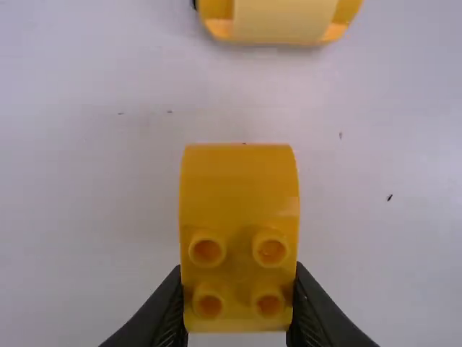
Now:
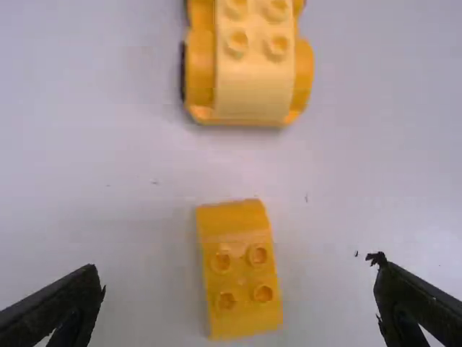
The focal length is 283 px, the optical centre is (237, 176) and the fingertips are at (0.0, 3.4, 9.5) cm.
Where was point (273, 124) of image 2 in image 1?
[308, 43]
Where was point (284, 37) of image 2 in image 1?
out of view
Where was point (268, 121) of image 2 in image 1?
[302, 40]
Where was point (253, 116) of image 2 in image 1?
[282, 34]
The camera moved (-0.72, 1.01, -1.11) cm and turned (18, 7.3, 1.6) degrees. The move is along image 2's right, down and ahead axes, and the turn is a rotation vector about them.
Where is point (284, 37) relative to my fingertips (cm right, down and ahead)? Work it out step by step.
Match in image 1: out of view, so can't triangulate
Depth by eye ≈ 11.1 cm
Right of the camera = (x - centre x) × depth / focal length = (284 - 237) × 11.1 / 283 = 1.8 cm
Down from the camera = (y - centre y) × depth / focal length = (37 - 176) × 11.1 / 283 = -5.5 cm
Offset = (right, down, depth) - fingertips = (1.8, -5.5, 11.1) - (0.0, 3.4, 9.5) = (1.8, -8.9, 1.6) cm
If I closed now, would that point be between the fingertips? no
